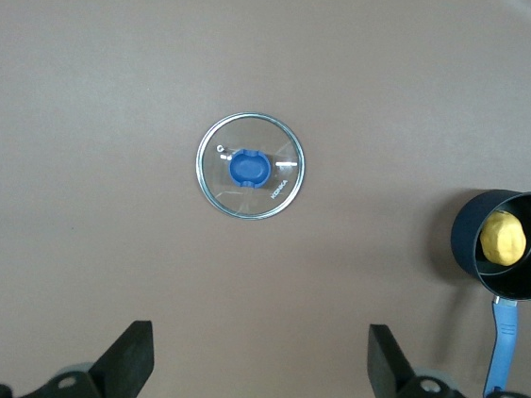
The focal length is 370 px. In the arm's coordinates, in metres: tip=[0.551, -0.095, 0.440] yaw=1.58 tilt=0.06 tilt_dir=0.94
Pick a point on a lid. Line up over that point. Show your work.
Lid: at (251, 168)
Spot straight below the gripper: (265, 212)
Error right in the image ≈ -0.019 m
Error up in the image ≈ 0.074 m
Image right, in the arm's axes = (cos(yaw), sin(yaw)) = (cos(1.58), sin(1.58)) = (-0.009, 1.000)
Image up, in the arm's axes = (-sin(yaw), cos(yaw)) = (-1.000, -0.009)
Move = error right · image right + error up · image up = -0.019 · (-0.009, 1.000) + 0.074 · (-1.000, -0.009) = (-0.074, -0.020) m
Goal = tip + move = (0.551, -0.095) + (-0.074, -0.020) = (0.477, -0.115) m
Distance to move = √((-0.074)² + (-0.020)²) = 0.077 m
Already lined up (within 0.02 m)? 0.077 ≥ 0.02, so no
